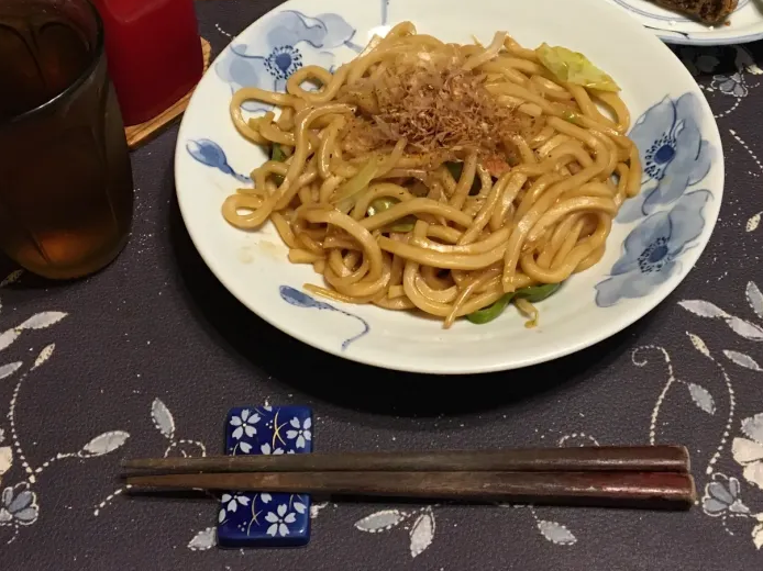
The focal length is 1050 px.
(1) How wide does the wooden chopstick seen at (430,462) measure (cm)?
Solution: 0.7
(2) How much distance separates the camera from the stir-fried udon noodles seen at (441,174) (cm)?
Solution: 46.9
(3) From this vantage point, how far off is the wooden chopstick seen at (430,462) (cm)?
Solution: 38.1
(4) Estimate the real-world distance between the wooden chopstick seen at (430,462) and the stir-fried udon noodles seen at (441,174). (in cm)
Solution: 13.7
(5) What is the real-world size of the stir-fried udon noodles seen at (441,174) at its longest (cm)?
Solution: 18.4
